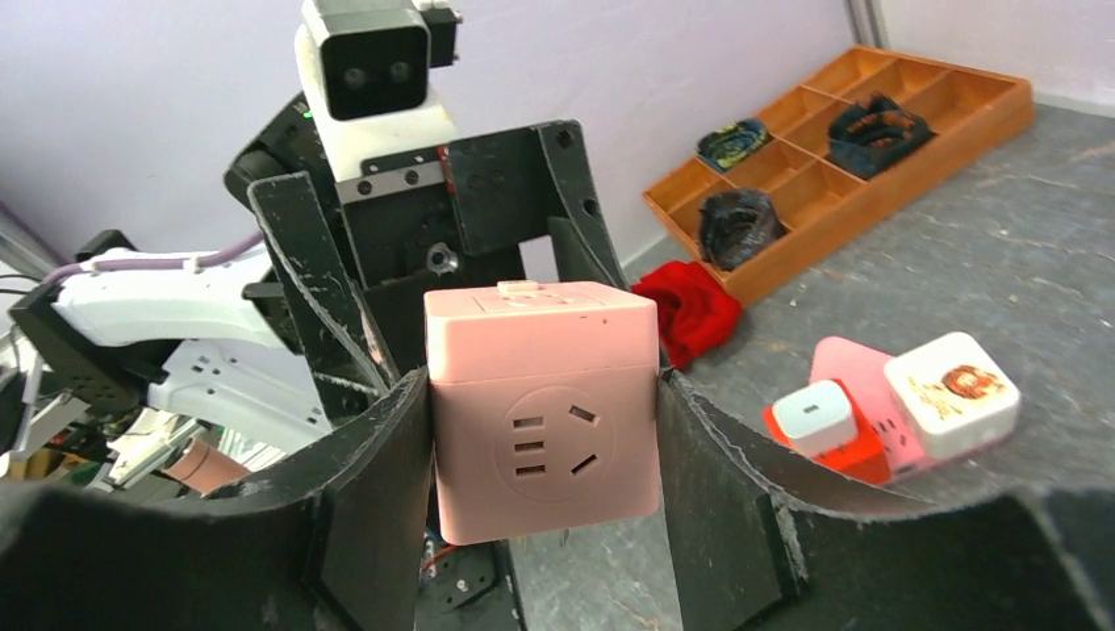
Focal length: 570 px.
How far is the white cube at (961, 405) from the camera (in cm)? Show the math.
True size: about 7.4 cm
Endpoints: (932, 340), (980, 446)
Apparent size = sqrt((980 - 932)^2 + (446 - 340)^2) = 116 px
Distance = focal length * true size / apparent size = 570 * 7.4 / 116 = 36.4 cm
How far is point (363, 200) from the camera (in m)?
0.233
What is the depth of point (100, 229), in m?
0.676
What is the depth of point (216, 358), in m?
0.491
